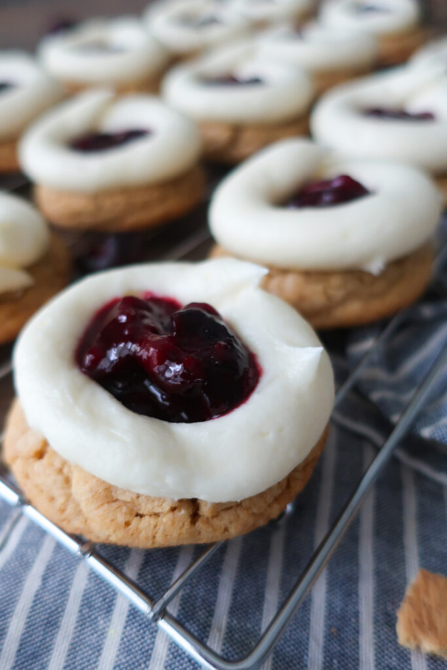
The distance separating the frosted cookie at (330, 229) and point (427, 351) is roughly 4.6 cm.
The real-world distance between the dark berry filling at (168, 359) and the cookie at (129, 508) is approximately 3.5 cm.
The camera sees the dark berry filling at (168, 359) at a depth of 18.0 cm.
Seen from the camera, the frosted cookie at (330, 229) lies at a depth of 23.2 cm.
With the cookie at (129, 508) set to zero depth, the graham cracker cookie base at (349, 290) sits at 5.8 cm.
Of point (427, 351) and the white frosting ring at (164, 443), the camera is closer to the white frosting ring at (164, 443).
distance from the white frosting ring at (164, 443) to the graham cracker cookie base at (349, 290) is roughly 9.0 cm
The photo places point (257, 561) at a depth of 20.0 cm.
